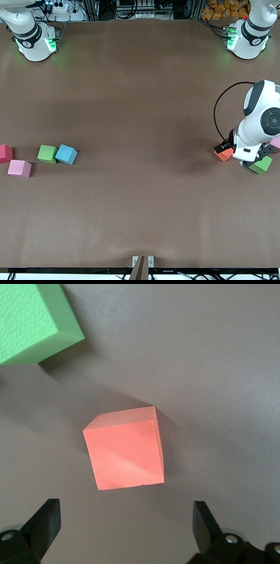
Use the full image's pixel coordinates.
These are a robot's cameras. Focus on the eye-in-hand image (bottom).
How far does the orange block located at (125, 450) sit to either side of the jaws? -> 3 mm to the left.
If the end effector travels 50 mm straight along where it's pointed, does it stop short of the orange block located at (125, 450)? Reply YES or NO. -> NO.
